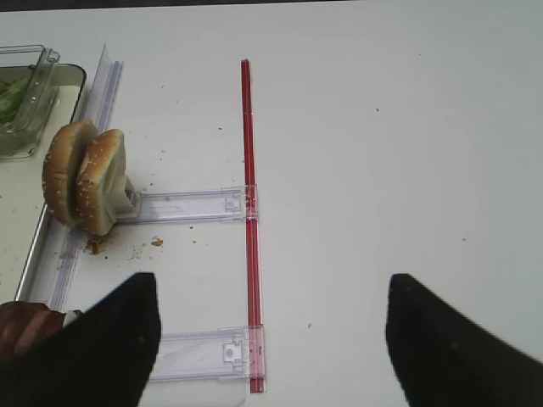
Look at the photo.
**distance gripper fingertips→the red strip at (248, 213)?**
28.3 cm

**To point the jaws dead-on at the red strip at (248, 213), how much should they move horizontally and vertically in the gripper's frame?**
left by 2.3 cm, down by 9.4 cm

